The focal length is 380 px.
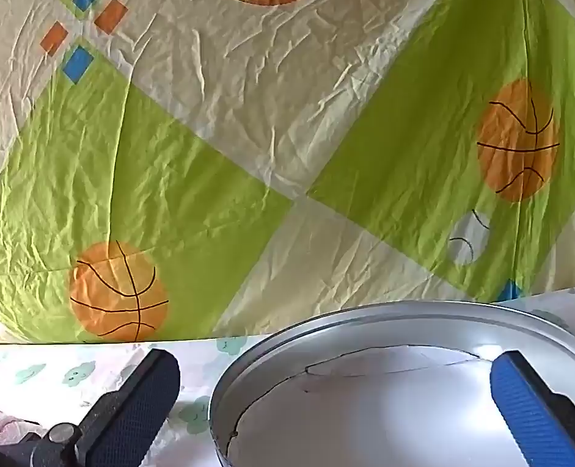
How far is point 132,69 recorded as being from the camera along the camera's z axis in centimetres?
38.8

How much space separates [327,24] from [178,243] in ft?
1.01

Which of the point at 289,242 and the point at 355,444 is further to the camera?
the point at 289,242

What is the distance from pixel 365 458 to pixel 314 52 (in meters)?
0.40

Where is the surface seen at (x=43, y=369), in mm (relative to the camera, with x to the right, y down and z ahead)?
(-352, 184, 423)

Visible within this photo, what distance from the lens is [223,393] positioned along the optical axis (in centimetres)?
24.5

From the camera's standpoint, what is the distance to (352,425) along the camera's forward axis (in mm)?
264

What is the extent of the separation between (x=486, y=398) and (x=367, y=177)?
0.28 m

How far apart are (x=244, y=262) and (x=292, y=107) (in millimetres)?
188

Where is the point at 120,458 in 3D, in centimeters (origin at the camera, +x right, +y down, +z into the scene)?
(-4.5, 5.7, 7.7)

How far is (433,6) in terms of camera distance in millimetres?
370

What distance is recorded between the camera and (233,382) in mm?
264

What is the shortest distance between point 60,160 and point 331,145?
0.34 meters

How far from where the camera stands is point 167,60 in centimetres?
38.6

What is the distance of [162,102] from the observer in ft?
1.30

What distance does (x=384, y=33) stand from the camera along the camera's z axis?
384mm

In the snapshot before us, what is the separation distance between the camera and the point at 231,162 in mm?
410

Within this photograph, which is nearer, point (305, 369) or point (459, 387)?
point (459, 387)

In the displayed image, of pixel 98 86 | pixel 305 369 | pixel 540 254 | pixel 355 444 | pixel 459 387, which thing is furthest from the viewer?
pixel 540 254

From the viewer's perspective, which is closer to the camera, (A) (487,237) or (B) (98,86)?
(B) (98,86)

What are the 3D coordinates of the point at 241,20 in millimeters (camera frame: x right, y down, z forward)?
(-59, -243, 379)

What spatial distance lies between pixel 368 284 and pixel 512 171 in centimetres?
24.1

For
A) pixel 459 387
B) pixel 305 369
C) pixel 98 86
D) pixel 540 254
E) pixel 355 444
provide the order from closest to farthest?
pixel 355 444
pixel 459 387
pixel 305 369
pixel 98 86
pixel 540 254
